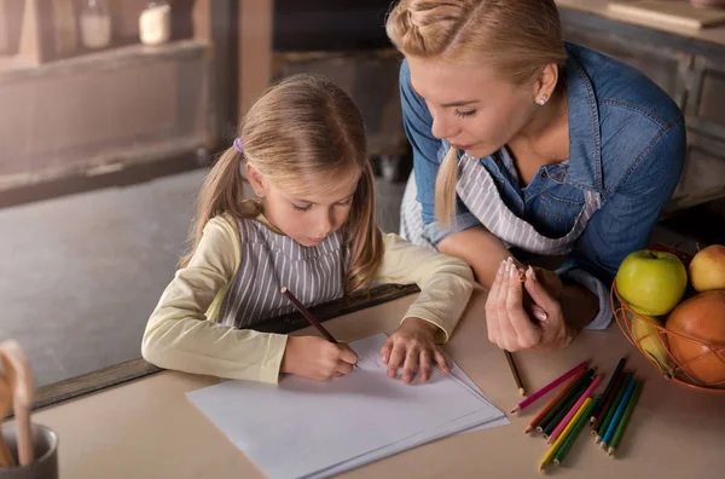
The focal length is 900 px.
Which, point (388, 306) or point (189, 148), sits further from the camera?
point (189, 148)

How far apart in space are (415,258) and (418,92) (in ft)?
0.92

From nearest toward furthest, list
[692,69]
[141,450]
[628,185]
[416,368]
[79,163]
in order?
1. [141,450]
2. [416,368]
3. [628,185]
4. [692,69]
5. [79,163]

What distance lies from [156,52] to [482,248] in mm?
2623

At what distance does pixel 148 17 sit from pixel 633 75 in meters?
2.70

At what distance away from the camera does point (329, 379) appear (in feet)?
3.80

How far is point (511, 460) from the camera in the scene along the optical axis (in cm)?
103

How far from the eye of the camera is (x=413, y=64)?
1.33 metres

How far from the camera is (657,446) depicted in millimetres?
1078

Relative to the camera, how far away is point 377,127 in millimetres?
4141

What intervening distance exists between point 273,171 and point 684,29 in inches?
70.9

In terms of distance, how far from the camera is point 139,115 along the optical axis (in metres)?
3.90

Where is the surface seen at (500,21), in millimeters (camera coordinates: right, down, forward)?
(200, -315, 1299)

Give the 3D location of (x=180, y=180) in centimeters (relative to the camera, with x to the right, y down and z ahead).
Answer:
(-78, -25, 384)

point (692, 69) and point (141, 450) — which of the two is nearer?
point (141, 450)

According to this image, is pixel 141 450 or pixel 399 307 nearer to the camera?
pixel 141 450

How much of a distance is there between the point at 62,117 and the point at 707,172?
249 cm

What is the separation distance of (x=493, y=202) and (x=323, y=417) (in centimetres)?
66

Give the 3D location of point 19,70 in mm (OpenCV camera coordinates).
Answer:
(-1320, -649, 3467)

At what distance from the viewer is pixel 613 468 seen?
1.03m

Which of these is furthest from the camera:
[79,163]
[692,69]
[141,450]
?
[79,163]

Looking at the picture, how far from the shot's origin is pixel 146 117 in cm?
392

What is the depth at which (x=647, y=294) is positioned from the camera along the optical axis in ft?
3.77
